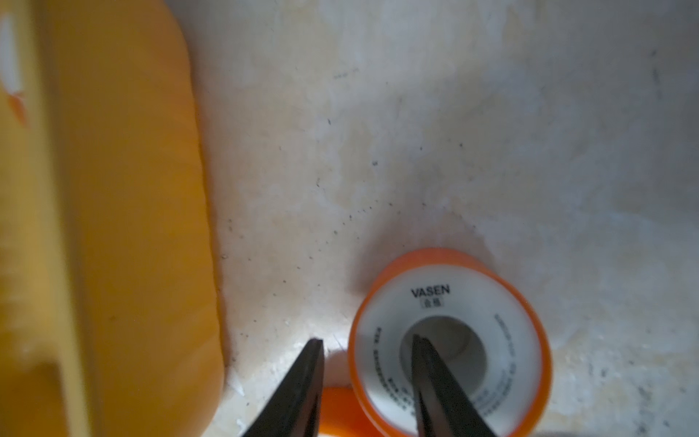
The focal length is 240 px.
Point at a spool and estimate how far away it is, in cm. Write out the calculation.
Position in the image: (438, 296)
Edges: (348, 342), (547, 342)
Size in pixels = 547 − 348 = 199 px
Actual size ≈ 6.9 cm
Distance = focal length × actual size / size in pixels = 240 × 6.9 / 199 = 8.3 cm
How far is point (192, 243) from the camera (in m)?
0.11
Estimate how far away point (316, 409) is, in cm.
9.0
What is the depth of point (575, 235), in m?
0.10
